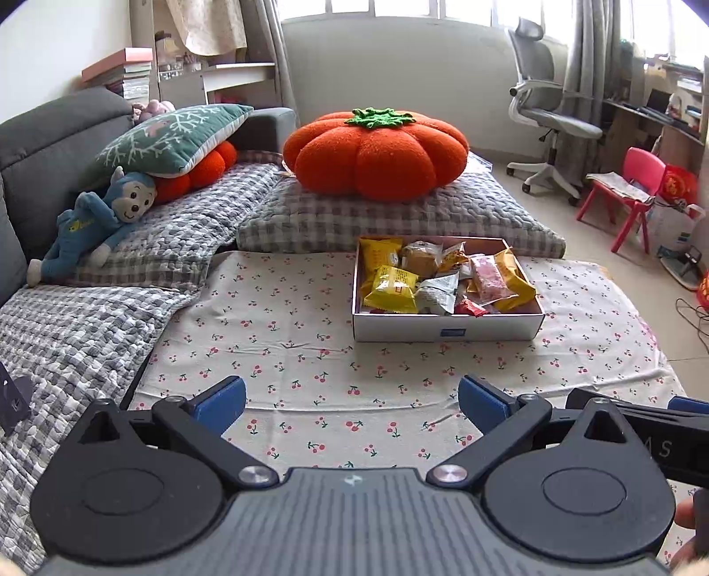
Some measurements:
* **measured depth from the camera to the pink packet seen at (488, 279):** 40.3 cm
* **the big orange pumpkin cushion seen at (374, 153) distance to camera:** 49.5 cm
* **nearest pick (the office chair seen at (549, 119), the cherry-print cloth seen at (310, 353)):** the cherry-print cloth
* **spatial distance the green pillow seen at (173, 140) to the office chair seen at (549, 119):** 176.1 cm
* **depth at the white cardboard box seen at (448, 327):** 38.3 cm
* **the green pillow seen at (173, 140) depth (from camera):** 55.4 cm
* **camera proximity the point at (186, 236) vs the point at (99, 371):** the point at (99, 371)
